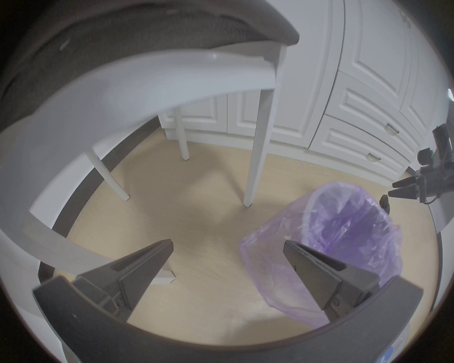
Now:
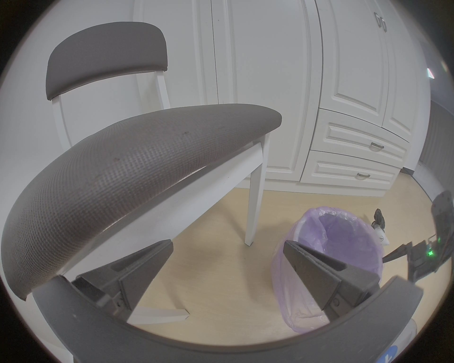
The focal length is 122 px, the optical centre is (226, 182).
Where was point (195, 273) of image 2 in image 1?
[185, 232]
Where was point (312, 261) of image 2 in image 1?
on the gripper
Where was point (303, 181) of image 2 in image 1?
[312, 149]
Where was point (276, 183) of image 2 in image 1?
[282, 147]
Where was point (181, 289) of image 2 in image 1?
hidden
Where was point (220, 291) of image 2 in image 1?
[211, 254]
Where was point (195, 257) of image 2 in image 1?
[187, 215]
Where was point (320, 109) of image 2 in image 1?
[339, 72]
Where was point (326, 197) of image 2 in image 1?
[333, 172]
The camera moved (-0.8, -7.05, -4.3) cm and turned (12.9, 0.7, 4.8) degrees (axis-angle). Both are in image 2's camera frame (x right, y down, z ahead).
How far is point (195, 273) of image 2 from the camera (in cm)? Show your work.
Match in image 1: (185, 232)
Lens distortion: too large to triangulate
Depth: about 34.9 cm
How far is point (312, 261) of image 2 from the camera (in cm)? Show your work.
Match in image 1: it moves with the camera, so can't triangulate
Depth: about 5.6 cm
